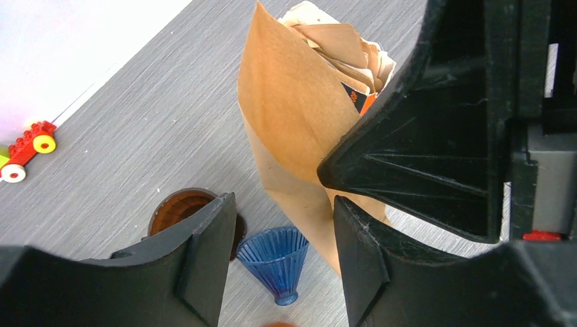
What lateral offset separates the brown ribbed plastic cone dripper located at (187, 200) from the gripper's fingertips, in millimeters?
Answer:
Left by 124 millimeters.
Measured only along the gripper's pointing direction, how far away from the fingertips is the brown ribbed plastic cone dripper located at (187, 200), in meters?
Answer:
About 0.121 meters.
